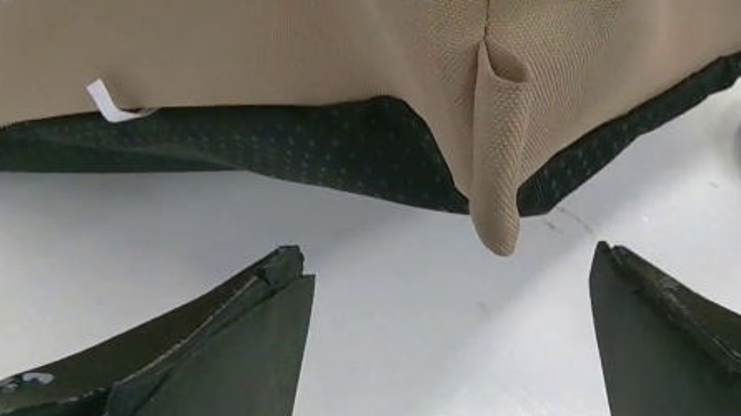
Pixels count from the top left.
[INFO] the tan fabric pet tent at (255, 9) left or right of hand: Left.
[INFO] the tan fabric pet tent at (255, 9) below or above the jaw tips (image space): Above.
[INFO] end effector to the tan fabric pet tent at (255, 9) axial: 2.5 in.
